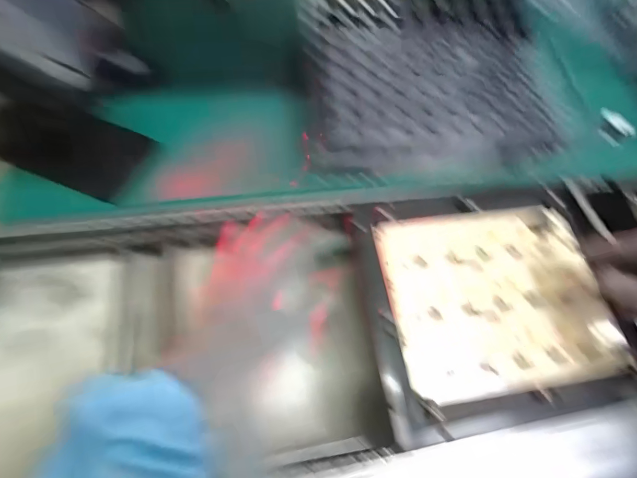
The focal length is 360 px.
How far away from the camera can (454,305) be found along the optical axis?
34.4 cm

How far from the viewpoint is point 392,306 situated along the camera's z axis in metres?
0.340

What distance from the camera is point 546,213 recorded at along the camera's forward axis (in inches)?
15.20

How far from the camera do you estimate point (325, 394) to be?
0.405 m

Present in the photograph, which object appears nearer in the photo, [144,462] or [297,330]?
[144,462]

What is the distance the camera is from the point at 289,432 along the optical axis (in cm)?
39.3

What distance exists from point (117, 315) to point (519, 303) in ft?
1.366

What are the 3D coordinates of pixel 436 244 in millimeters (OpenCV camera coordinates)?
(121, 6, 365)

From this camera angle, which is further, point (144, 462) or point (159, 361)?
point (159, 361)

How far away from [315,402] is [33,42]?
38.6 cm

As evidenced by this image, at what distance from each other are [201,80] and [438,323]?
0.428 meters

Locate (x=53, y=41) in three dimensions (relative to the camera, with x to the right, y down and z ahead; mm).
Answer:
(-166, -125, 240)

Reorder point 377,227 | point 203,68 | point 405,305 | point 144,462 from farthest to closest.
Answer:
point 203,68, point 377,227, point 405,305, point 144,462

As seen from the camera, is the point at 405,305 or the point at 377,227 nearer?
the point at 405,305

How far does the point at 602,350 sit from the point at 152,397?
389 millimetres

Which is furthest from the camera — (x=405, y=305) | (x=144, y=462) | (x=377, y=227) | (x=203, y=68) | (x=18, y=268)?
(x=203, y=68)

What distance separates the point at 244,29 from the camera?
1.614 feet

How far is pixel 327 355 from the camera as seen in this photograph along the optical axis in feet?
1.366

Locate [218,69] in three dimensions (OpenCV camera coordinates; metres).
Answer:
(-0.133, -0.229, 0.499)

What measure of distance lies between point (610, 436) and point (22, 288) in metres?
0.598

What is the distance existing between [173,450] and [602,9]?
739 mm

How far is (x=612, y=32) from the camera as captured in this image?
497 millimetres

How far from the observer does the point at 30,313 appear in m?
0.406
